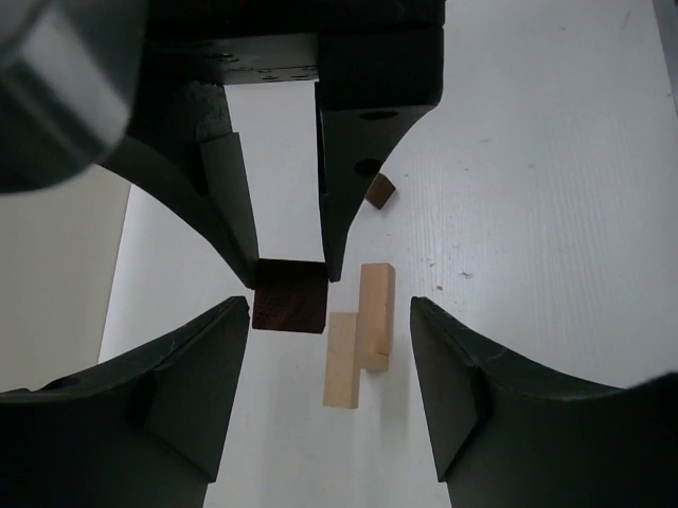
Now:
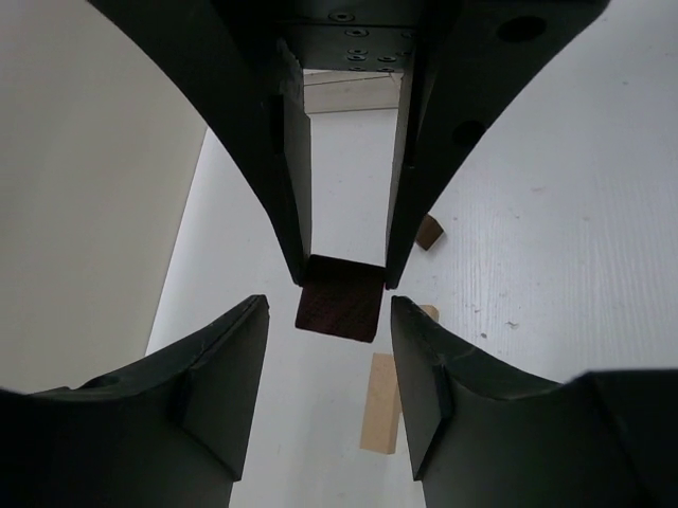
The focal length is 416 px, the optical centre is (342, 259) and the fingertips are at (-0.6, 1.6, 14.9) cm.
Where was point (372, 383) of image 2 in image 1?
[331, 341]
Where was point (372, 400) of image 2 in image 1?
[332, 358]
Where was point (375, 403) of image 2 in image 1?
[335, 360]
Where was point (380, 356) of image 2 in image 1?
[336, 314]
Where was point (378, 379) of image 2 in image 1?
[336, 336]
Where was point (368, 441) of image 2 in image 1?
[331, 399]
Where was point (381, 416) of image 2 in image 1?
[342, 372]
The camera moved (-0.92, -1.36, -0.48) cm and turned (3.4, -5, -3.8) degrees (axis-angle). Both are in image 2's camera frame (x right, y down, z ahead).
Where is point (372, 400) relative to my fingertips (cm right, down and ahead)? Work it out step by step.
Match in image 1: (332, 358)
Lens distortion: small
Corrected for the turn = (332, 358) rotated by (-3.4, 5, 3.8) degrees = (361, 385)
Shift in y = 385 − 400 = -15 px
Pixels from centre = 385 − 259 = 126 px
Depth = (focal length × move down − pixels from centre × move ahead) ÷ shift = (416 × (-1.36) − 126 × (-0.48)) ÷ (-15) = (-565.76 − (-60.48)) ÷ (-15) = -505.28 ÷ (-15) = 33.7 cm
Right of the camera = (x − centre x) × depth ÷ focal length = (372 − 342) × 33.7 ÷ 416 = 2.4 cm
Down from the camera = (y − centre y) × depth ÷ focal length = (400 − 259) × 33.7 ÷ 416 = 11.4 cm
Offset = (right, down, depth) − fingertips = (2.4, 11.4, 33.7) − (-0.6, 1.6, 14.9) = (3.0, 9.8, 18.8) cm
Would the fingertips close on that exact spot? no
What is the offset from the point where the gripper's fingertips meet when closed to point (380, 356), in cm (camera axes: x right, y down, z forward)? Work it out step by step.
Match in image 1: (336, 314)
Lens distortion: small
Corrected for the turn = (336, 314) rotated by (-3.4, 5, 3.8) degrees = (368, 340)
Shift in y = 340 − 356 = -16 px
Pixels from centre = 340 − 259 = 81 px
Depth = (focal length × move down − pixels from centre × move ahead) ÷ shift = (416 × (-1.36) − 81 × (-0.48)) ÷ (-16) = (-565.76 − (-38.88)) ÷ (-16) = -526.88 ÷ (-16) = 32.9 cm
Right of the camera = (x − centre x) × depth ÷ focal length = (380 − 342) × 32.9 ÷ 416 = 3.0 cm
Down from the camera = (y − centre y) × depth ÷ focal length = (356 − 259) × 32.9 ÷ 416 = 7.7 cm
Offset = (right, down, depth) − fingertips = (3.0, 7.7, 32.9) − (-0.6, 1.6, 14.9) = (3.6, 6.1, 18.0) cm
Would the fingertips close on that exact spot? no
